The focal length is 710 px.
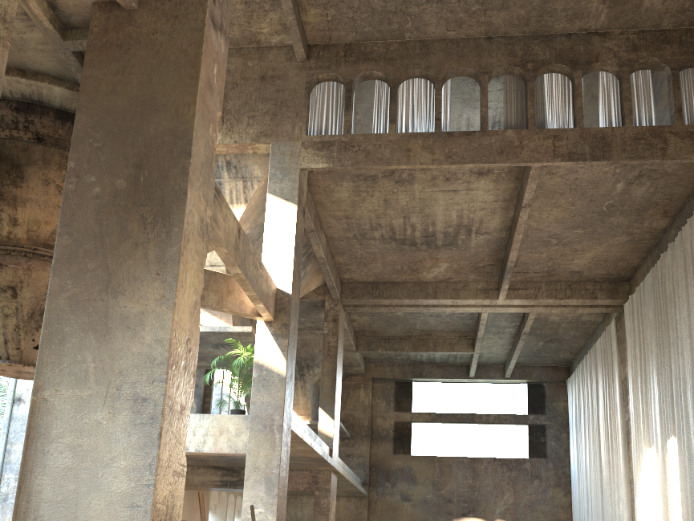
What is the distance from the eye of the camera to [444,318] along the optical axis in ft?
76.8

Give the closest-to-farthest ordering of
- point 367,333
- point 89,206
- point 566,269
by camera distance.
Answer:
point 89,206, point 566,269, point 367,333

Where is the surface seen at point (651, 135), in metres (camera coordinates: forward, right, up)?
(13.36, 5.56, 2.24)

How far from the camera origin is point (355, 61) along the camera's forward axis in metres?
14.8

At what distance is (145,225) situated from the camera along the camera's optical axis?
5.91 meters

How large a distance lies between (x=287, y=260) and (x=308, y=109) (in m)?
3.29

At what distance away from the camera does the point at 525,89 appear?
47.1ft

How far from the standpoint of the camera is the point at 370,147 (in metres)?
14.0

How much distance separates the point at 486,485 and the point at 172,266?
945 inches

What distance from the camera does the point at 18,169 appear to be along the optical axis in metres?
8.17

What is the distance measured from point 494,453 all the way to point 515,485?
93.0ft

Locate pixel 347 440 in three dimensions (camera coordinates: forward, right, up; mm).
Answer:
(28009, -3, -7275)

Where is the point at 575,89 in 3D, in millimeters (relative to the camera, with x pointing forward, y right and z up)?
(13925, 4302, 3163)

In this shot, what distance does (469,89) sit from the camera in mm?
19510

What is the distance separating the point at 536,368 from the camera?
28294 mm

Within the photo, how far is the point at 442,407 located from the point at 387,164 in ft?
150

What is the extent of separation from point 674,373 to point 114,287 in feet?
43.4

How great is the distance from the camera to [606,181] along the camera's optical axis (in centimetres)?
1501

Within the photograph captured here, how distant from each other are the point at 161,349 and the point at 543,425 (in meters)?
24.8

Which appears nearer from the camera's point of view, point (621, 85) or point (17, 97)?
point (17, 97)

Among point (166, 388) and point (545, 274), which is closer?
point (166, 388)

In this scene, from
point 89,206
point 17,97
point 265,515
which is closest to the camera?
point 89,206

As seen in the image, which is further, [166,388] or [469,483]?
[469,483]
